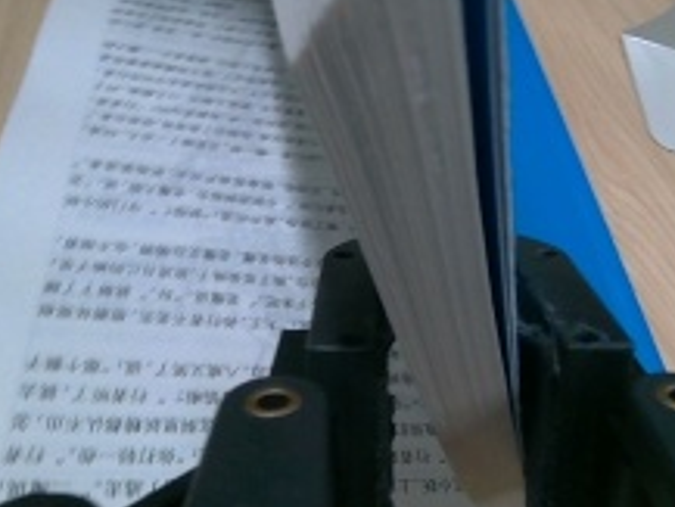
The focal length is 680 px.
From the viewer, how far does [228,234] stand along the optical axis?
20.3 cm

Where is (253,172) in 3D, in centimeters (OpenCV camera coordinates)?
(-2.7, -2.6, 22.0)

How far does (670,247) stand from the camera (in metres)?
0.240

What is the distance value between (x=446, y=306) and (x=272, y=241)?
0.135m

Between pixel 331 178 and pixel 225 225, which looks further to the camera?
pixel 331 178

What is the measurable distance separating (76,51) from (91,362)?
123 millimetres

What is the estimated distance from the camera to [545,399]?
0.250 feet

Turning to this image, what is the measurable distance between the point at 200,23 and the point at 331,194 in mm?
97

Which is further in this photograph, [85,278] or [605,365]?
[85,278]

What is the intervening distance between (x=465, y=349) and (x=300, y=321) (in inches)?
4.54

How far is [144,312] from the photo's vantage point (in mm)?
182

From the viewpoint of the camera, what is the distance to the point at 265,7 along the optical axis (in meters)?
0.280

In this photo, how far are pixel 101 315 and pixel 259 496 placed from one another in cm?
13.3

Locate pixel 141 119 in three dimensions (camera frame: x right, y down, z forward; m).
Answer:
(-0.064, -0.044, 0.225)

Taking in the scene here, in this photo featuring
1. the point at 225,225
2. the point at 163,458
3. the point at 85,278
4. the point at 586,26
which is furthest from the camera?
the point at 586,26

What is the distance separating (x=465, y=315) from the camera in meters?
0.074

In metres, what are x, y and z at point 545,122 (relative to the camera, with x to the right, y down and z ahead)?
(0.068, -0.042, 0.214)

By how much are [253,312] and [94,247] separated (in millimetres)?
47

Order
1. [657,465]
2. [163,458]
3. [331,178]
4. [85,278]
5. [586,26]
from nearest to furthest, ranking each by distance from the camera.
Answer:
[657,465] < [163,458] < [85,278] < [331,178] < [586,26]

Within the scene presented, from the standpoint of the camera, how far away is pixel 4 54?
0.231m

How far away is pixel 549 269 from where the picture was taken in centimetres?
9.1

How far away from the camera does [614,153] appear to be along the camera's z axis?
0.268m

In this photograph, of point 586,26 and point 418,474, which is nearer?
point 418,474
